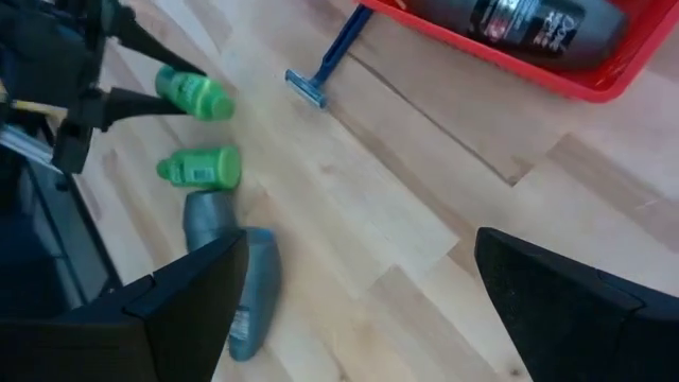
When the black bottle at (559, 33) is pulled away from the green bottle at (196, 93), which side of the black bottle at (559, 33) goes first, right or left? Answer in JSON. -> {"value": "right"}
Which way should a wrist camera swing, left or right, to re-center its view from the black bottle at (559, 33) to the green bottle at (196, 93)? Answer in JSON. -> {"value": "left"}
